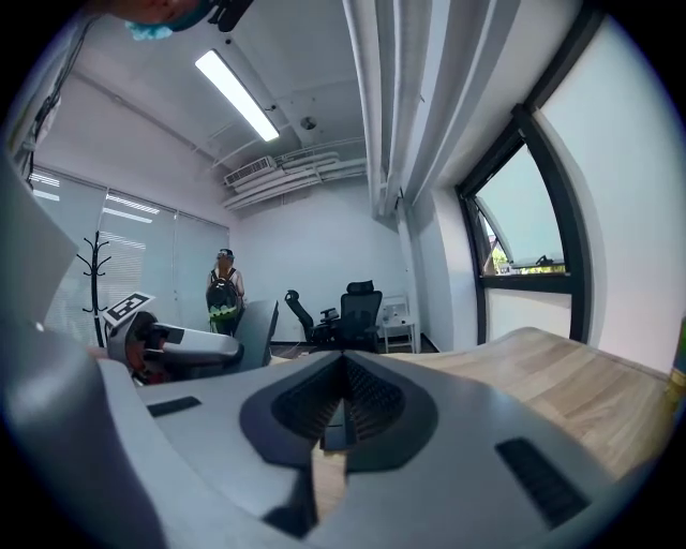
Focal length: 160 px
From the lens, the backpack @ x=224, y=297 is about 1.38 m away.
Of the two, point x=264, y=235 and the handset @ x=253, y=328, the one nearest the camera is the handset @ x=253, y=328.
Comparing how far point x=473, y=225 and point x=263, y=150 are from the camera, the farther is point x=263, y=150.
